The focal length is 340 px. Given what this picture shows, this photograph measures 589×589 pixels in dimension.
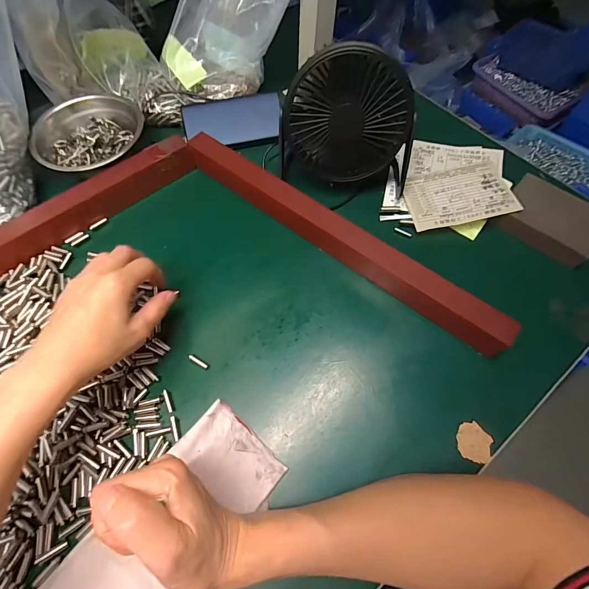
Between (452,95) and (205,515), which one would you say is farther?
(452,95)

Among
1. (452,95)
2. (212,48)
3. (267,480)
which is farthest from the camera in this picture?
(452,95)

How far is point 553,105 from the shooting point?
1.221 m

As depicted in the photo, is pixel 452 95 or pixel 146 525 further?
pixel 452 95

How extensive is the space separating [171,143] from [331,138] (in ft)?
0.637

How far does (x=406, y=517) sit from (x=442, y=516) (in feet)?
0.074

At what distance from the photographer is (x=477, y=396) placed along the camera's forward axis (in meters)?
0.303

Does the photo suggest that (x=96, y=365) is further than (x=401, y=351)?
No

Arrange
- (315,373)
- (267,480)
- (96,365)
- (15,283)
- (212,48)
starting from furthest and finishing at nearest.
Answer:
(212,48)
(15,283)
(315,373)
(267,480)
(96,365)

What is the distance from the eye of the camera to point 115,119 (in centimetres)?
44.2

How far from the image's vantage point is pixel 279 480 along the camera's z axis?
0.885 ft

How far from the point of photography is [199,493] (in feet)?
0.666

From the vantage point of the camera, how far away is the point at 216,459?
0.278 m

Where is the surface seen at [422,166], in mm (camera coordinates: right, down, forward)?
(160, -160, 419)

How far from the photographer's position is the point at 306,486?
0.271 meters

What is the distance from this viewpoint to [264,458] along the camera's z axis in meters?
0.277

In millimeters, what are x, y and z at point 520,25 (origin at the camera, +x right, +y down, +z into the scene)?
(816, -974, 1213)

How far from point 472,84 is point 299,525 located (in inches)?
64.90

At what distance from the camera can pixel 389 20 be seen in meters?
1.384

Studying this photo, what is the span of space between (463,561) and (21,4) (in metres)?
0.604

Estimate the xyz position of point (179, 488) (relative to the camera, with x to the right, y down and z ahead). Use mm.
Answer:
(-66, 110, 191)

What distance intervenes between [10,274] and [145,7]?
1.442 ft

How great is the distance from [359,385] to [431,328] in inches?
3.51
